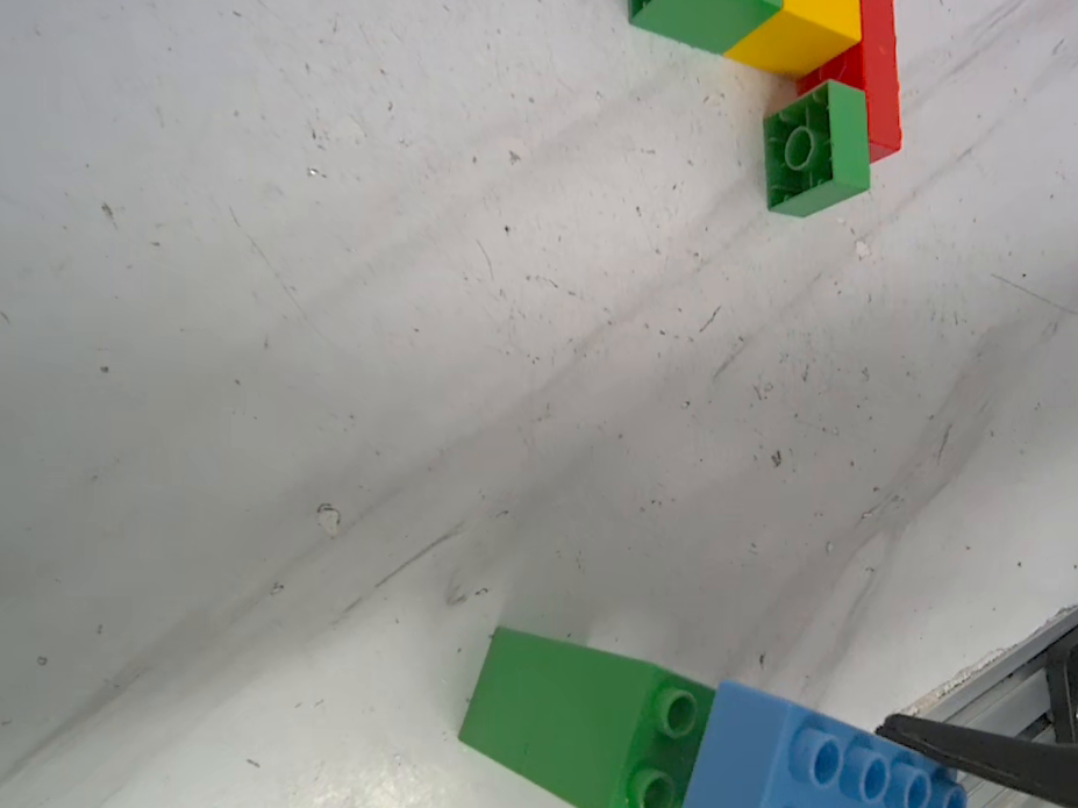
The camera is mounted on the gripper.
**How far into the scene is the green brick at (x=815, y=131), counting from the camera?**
Seen from the camera, the green brick at (x=815, y=131) lies at a depth of 27.3 cm.

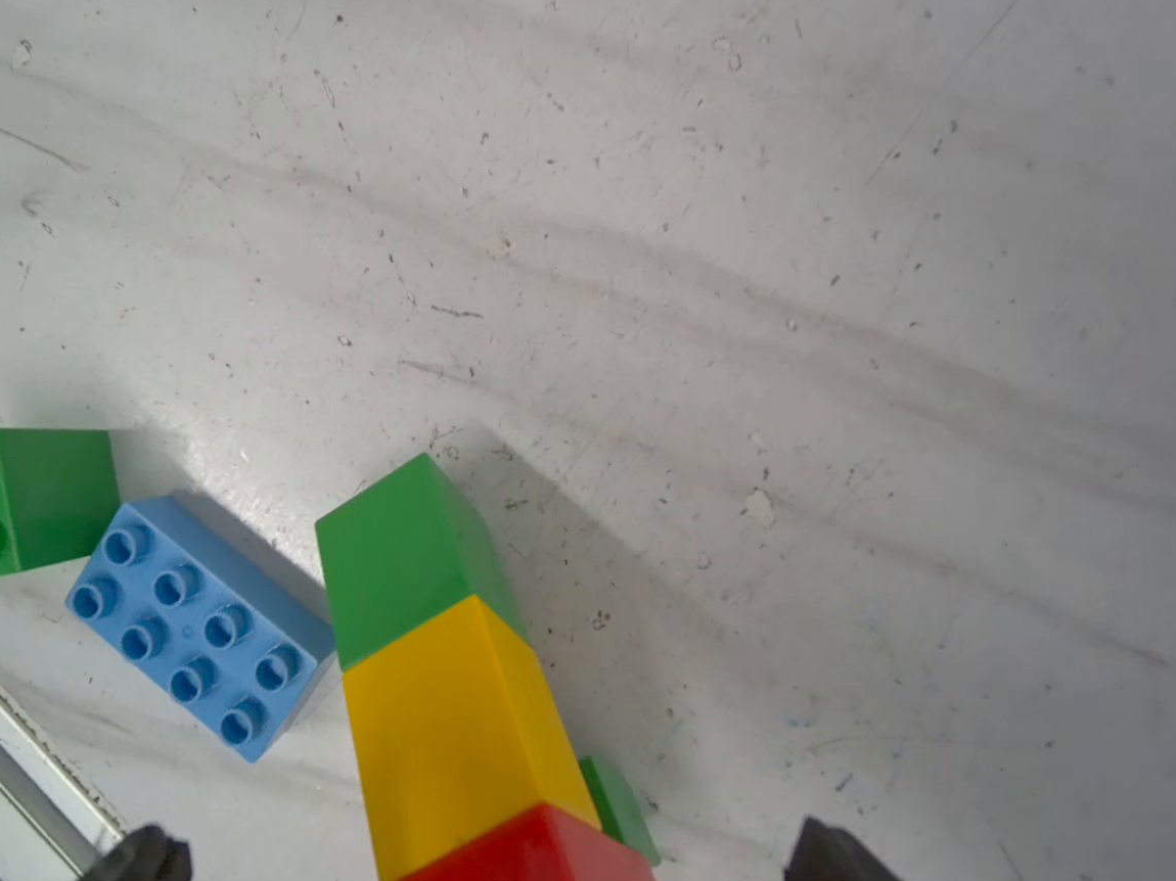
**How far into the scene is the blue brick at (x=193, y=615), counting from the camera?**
Seen from the camera, the blue brick at (x=193, y=615) lies at a depth of 17.3 cm.

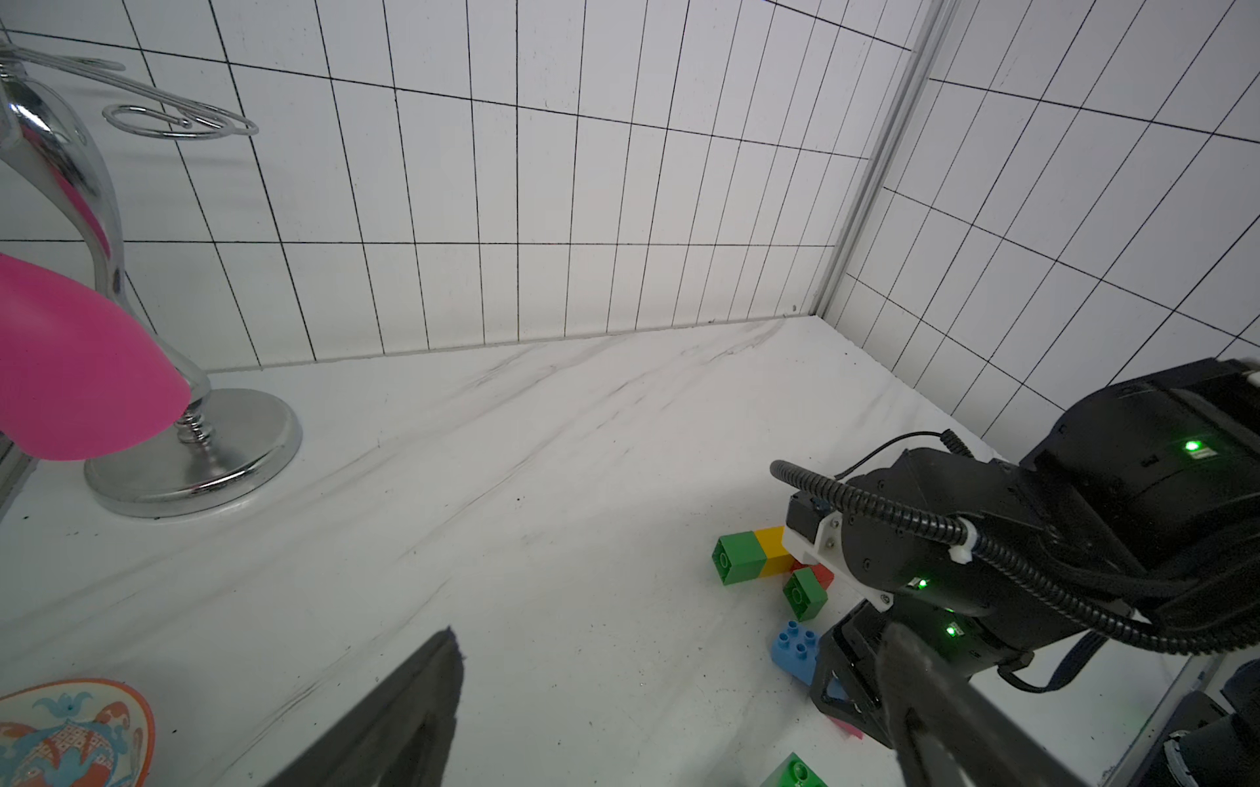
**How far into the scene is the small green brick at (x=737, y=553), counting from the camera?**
Seen from the camera, the small green brick at (x=737, y=553) lies at a depth of 41.7 cm.

